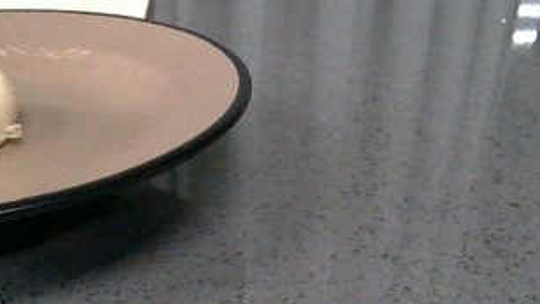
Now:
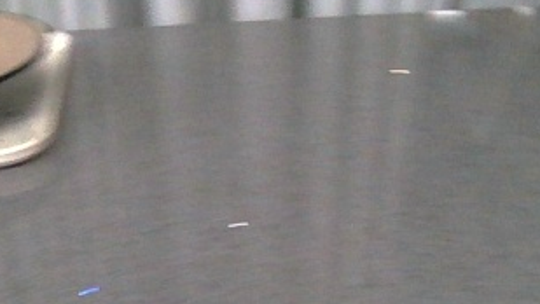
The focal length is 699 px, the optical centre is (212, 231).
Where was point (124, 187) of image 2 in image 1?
hidden
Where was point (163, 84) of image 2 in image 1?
[251, 21]
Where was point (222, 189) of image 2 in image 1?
[322, 102]
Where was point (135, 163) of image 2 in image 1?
hidden
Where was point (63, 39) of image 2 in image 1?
out of view
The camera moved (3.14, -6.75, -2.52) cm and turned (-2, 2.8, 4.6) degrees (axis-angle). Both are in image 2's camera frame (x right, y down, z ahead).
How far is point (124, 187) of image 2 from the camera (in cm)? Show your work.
Match in image 1: hidden, so can't triangulate
Depth ≈ 43.6 cm
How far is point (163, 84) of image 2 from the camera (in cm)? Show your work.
Match in image 1: (251, 21)
Lens distortion: small
With the camera's turn undone = (251, 21) rotated by (2, -2.8, -4.6) degrees = (199, -7)
Shift in y = -7 − 84 = -91 px
Pixels from centre = -7 − 231 = -238 px
Depth = (focal length × move down − pixels from centre × move ahead) ÷ shift = (699 × (-6.75) − (-238) × (-2.52)) ÷ (-91) = (-4718.25 − 599.76) ÷ (-91) = -5318.01 ÷ (-91) = 58.4 cm
